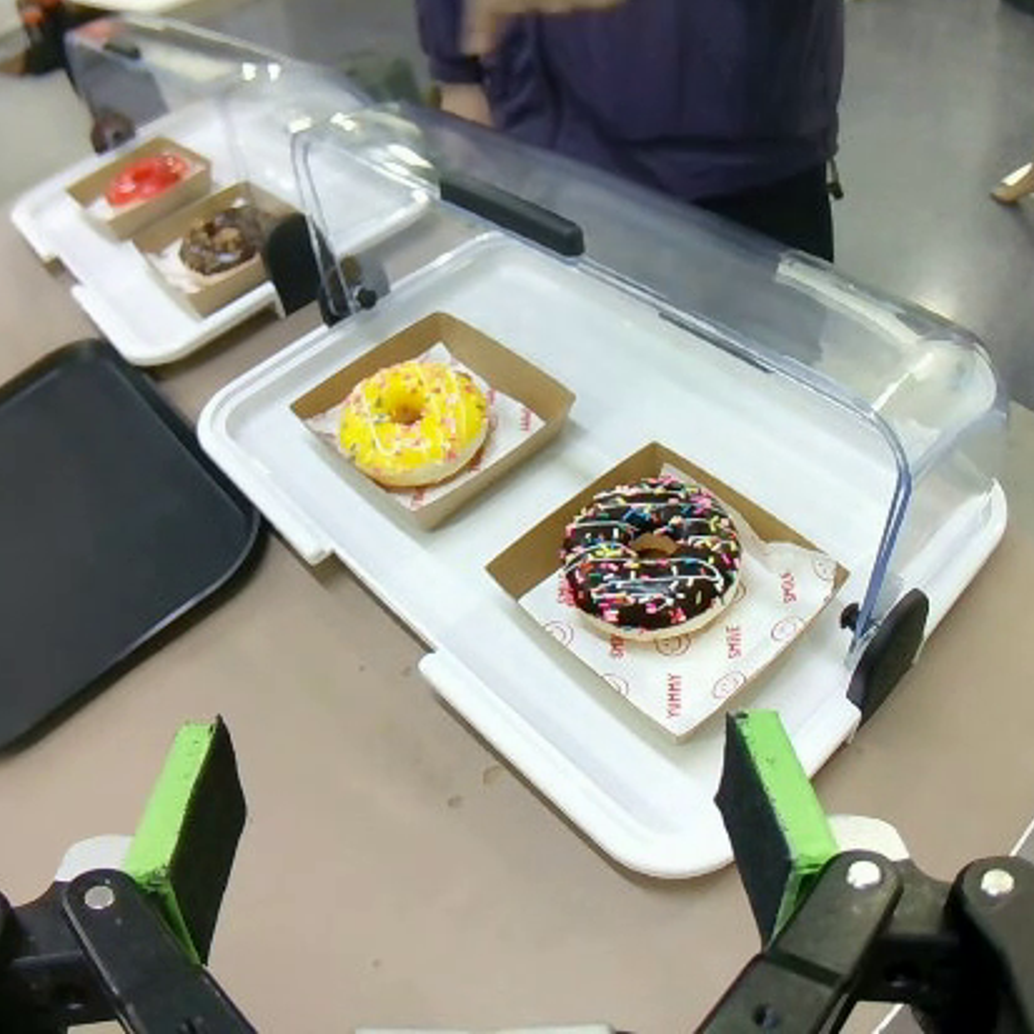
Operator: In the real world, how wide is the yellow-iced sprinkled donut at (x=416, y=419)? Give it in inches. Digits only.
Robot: 3.6
